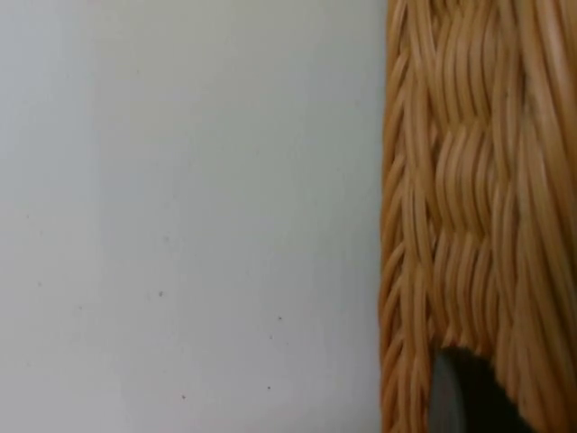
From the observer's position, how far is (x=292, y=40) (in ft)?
0.582

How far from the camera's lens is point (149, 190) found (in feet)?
0.514

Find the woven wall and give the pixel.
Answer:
(469, 207)

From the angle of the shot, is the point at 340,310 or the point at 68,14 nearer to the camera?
the point at 68,14

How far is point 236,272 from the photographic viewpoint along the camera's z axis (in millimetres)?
170

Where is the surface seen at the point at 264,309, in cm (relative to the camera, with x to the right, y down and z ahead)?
(-0.9, 2.6, 17.4)

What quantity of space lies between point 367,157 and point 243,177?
0.147ft

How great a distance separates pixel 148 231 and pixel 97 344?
33 mm

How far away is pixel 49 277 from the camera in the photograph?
144 mm

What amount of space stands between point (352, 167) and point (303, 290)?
4.4 cm

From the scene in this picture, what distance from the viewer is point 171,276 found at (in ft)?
0.525

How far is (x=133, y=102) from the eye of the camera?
155mm

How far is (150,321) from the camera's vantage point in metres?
0.157

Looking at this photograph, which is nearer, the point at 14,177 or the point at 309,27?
the point at 14,177

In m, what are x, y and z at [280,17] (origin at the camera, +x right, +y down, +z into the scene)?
(-0.004, -0.066, 0.176)

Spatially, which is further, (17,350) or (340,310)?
(340,310)

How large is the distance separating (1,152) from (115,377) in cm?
6.6

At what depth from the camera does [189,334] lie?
0.163m
